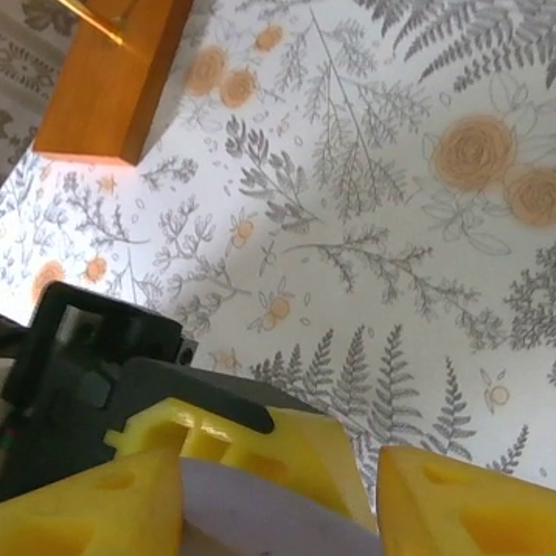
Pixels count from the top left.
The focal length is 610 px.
Left or right: where is the orange wooden block at pixel (101, 111) relative to the jaws? Pretty sure it's left.
Tell me how much farther the gripper must advance to line up with the orange wooden block at pixel (101, 111). Report lengths in inches. Something like 15.6 in.
